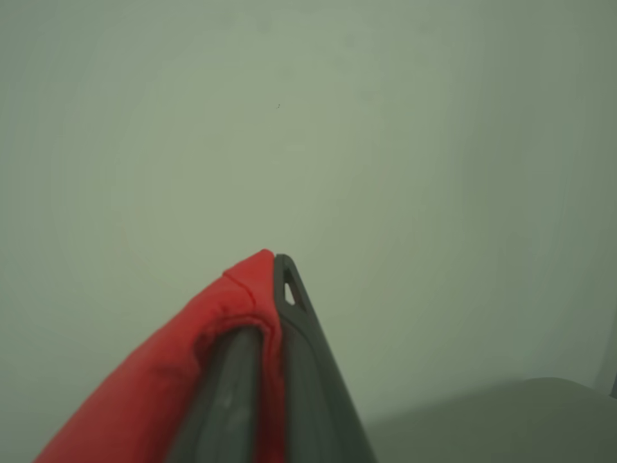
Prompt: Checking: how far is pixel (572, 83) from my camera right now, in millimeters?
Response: 586

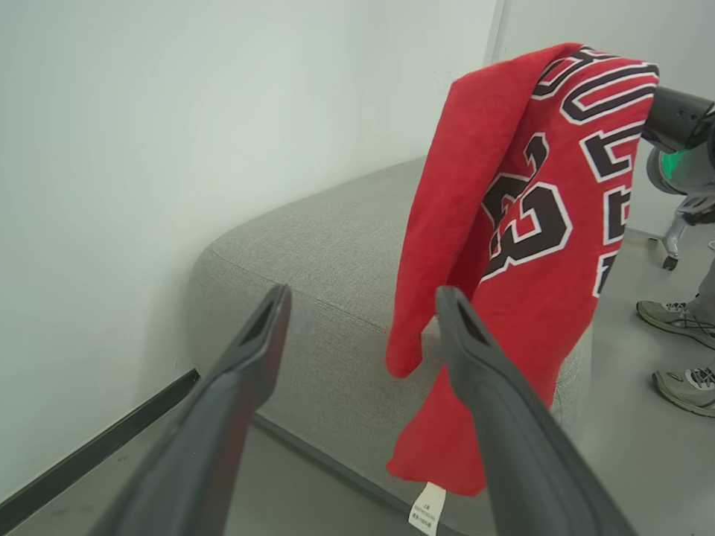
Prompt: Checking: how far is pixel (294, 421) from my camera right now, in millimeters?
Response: 495

